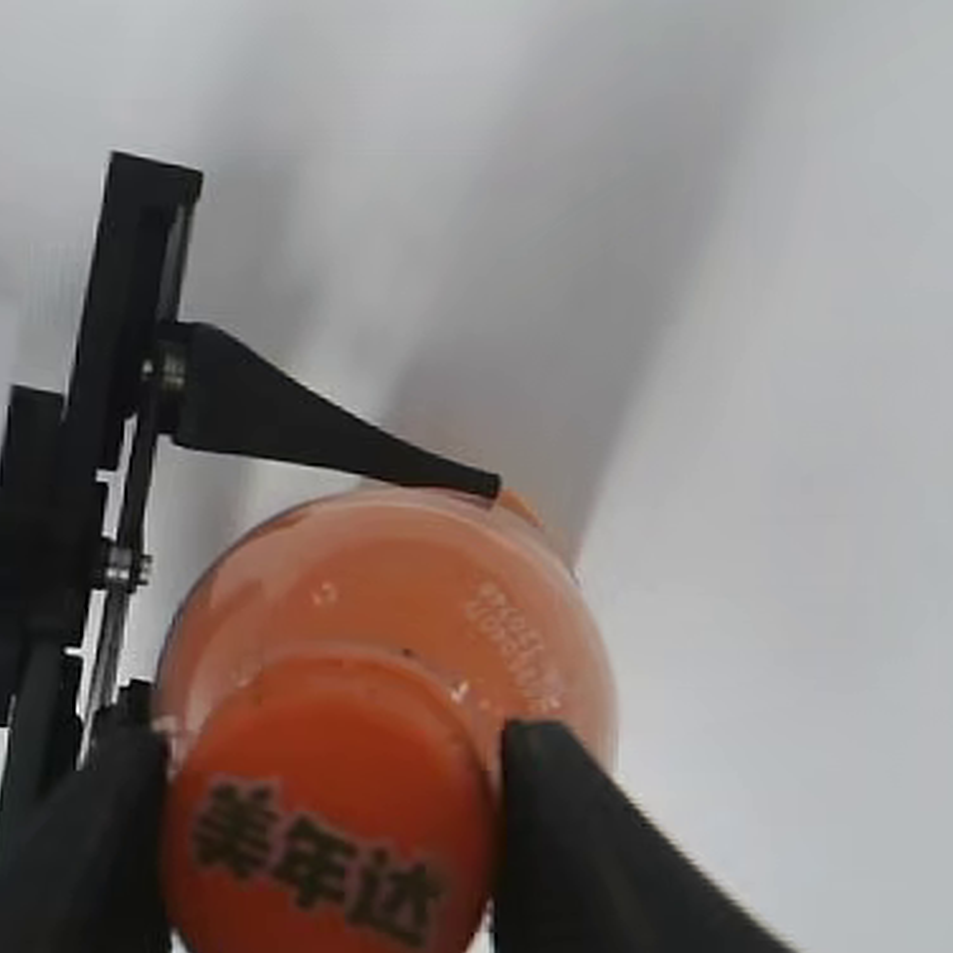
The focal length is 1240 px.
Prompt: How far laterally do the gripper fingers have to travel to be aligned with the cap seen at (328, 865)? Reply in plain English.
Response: The left/right gap between the gripper fingers and the cap seen at (328, 865) measures 0.1 cm left.

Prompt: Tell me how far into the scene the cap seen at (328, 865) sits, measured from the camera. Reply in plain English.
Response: The cap seen at (328, 865) lies at roughly 10.3 cm from the camera.

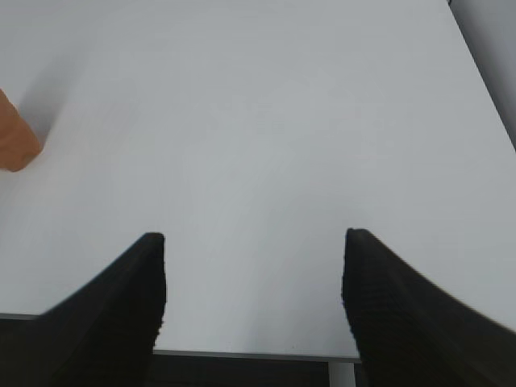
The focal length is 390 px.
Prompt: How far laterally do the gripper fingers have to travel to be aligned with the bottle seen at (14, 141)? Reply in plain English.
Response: The left/right gap between the gripper fingers and the bottle seen at (14, 141) measures 25.4 cm left.

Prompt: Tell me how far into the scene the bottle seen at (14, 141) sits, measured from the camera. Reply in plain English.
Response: The bottle seen at (14, 141) lies at roughly 42.9 cm from the camera.

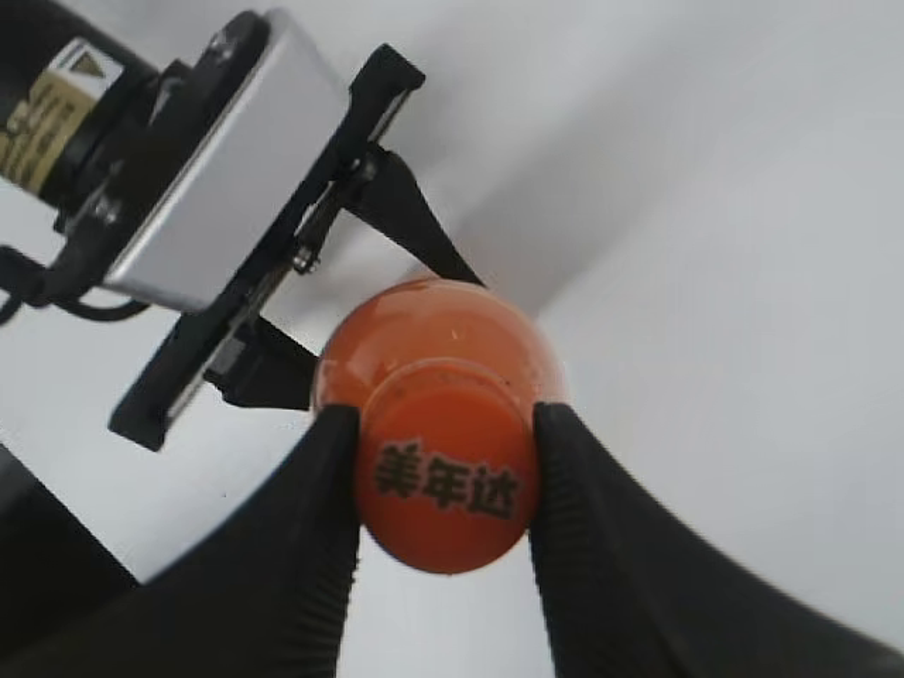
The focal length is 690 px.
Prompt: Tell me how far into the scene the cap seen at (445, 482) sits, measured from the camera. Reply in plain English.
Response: The cap seen at (445, 482) lies at roughly 10.2 cm from the camera.

